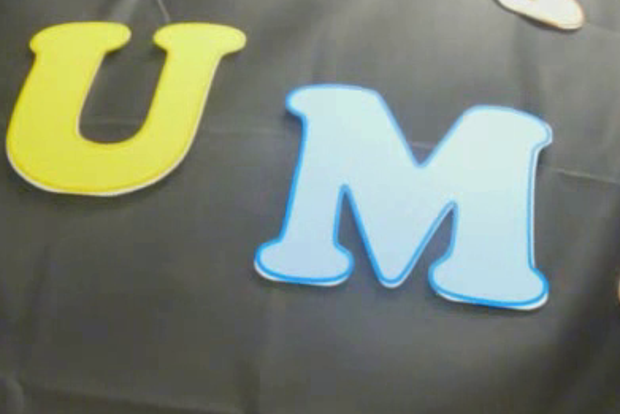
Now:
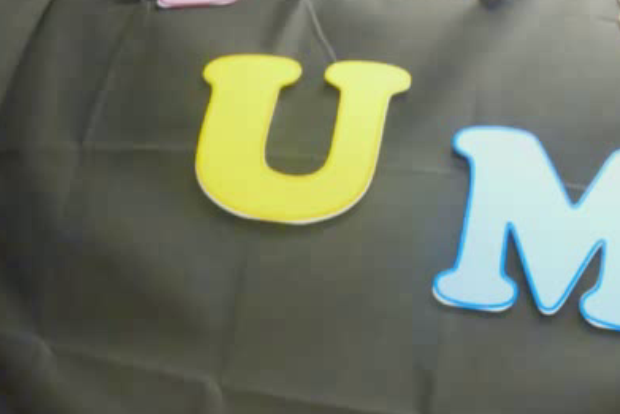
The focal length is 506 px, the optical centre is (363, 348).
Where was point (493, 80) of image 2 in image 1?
[340, 40]
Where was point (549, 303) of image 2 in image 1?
[391, 274]
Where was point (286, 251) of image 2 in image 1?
[97, 228]
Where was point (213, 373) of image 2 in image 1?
[12, 371]
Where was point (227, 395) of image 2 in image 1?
[28, 397]
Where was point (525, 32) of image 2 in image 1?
out of view
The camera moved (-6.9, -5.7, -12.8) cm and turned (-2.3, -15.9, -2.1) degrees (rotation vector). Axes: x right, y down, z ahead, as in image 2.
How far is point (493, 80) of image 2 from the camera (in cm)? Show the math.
Match in image 1: (340, 40)
Lens distortion: too large to triangulate
Depth by eye ≈ 78.1 cm
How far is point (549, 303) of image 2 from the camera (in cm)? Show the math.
Match in image 1: (391, 274)
Lens distortion: too large to triangulate
Depth by eye ≈ 81.3 cm
